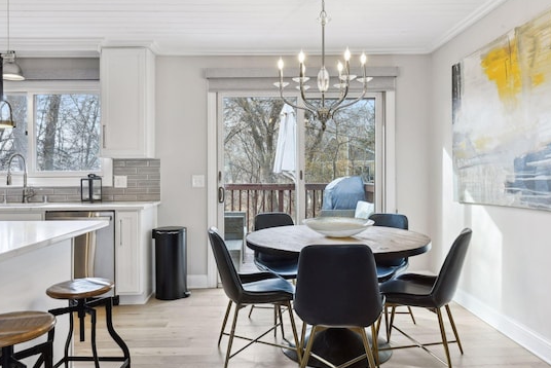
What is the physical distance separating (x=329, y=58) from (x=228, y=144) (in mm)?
1313

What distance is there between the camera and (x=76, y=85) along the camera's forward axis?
4263 mm

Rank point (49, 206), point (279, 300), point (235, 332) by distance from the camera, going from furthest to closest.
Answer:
1. point (49, 206)
2. point (235, 332)
3. point (279, 300)

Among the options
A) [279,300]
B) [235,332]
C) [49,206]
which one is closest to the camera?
[279,300]

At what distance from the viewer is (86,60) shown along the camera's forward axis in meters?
4.23

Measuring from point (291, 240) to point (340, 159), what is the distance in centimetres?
197

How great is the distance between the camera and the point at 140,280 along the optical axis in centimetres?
378

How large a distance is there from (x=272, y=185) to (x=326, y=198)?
55cm

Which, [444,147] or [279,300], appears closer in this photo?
[279,300]

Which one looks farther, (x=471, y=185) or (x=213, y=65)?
(x=213, y=65)

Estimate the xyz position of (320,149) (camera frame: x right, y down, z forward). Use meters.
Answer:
(0.45, -0.35, 4.41)

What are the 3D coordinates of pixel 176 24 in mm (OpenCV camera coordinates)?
(-810, -1305, 3535)

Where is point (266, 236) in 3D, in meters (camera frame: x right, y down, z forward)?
(-0.06, 0.33, 2.75)

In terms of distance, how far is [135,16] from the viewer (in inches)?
132

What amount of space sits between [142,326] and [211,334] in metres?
0.56

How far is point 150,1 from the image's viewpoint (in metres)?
3.07

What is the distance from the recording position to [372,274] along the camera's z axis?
2074 millimetres

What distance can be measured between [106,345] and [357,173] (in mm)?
2745

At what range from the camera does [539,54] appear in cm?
263

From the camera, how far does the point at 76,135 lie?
4.32 meters

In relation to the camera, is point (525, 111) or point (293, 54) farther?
point (293, 54)

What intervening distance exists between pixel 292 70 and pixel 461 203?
6.42ft

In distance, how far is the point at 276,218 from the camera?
356 centimetres
